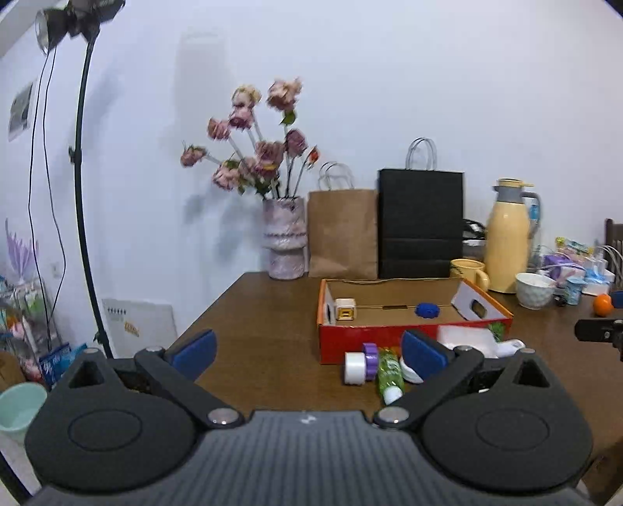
Q: Tell me the distance between the camera and the spot at (551, 311). Answer in millimeters.
A: About 524 millimetres
Q: Tell me the distance between the camera and the spot at (153, 415). Answer in millimeters.
A: About 53 millimetres
Q: Tell me the distance between the camera and the spot at (410, 215). Answer in millimeters.
A: About 789 millimetres
